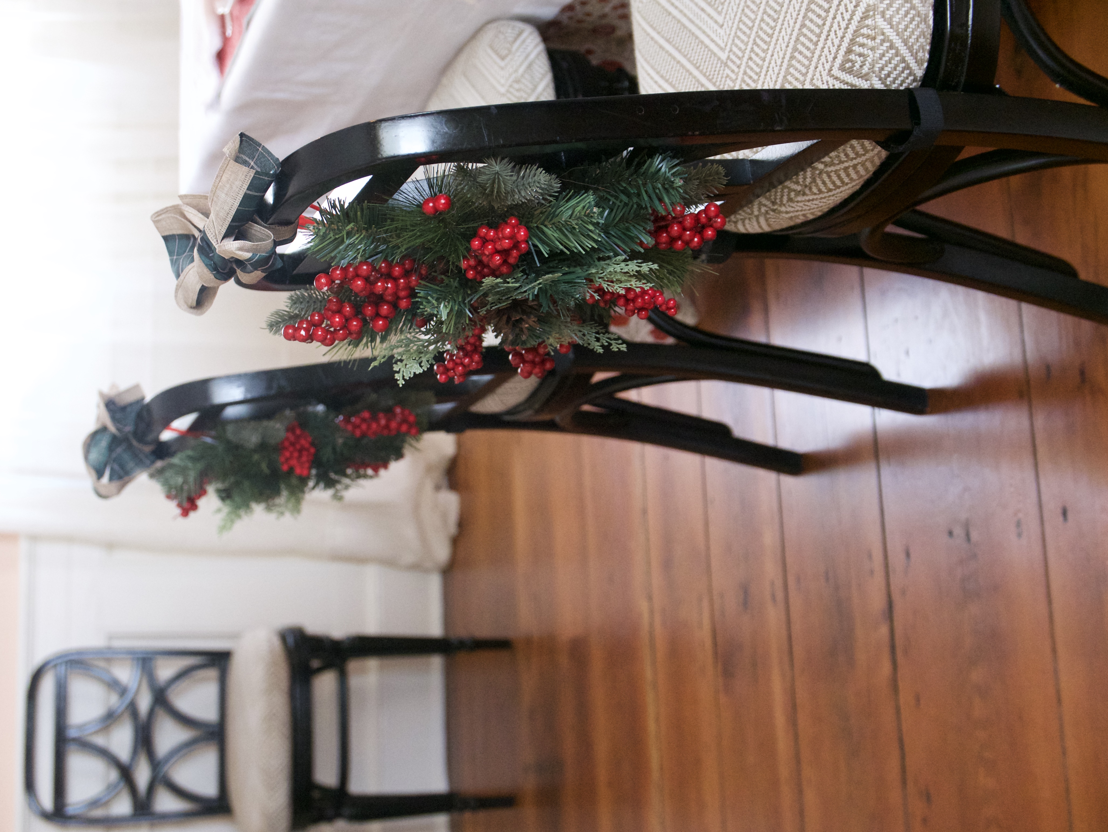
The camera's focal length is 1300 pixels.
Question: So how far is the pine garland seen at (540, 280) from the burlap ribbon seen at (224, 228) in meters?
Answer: That's roughly 0.25 m.

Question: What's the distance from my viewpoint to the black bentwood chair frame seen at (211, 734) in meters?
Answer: Depth: 2.64 m.

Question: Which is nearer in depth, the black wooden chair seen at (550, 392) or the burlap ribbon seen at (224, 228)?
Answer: That's the burlap ribbon.

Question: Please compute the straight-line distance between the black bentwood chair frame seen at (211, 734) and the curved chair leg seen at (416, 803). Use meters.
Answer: Estimated: 0.44 m.

